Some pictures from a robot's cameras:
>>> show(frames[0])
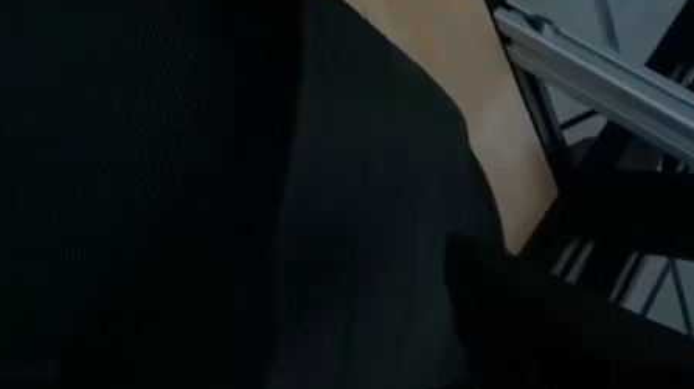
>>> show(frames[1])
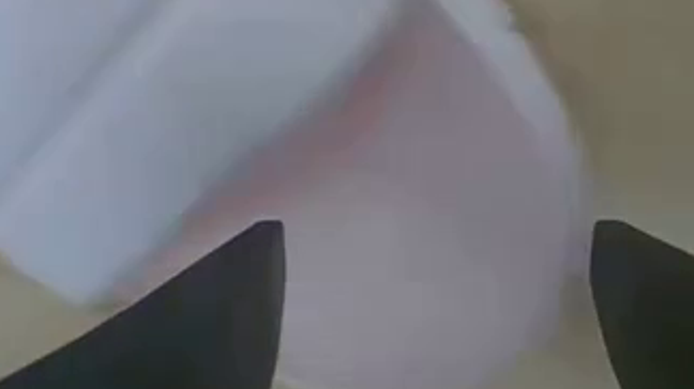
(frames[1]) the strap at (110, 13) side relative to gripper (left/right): left
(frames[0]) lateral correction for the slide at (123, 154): left
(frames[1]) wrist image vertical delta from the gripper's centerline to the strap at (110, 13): up by 33 mm
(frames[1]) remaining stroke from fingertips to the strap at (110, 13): 15 mm
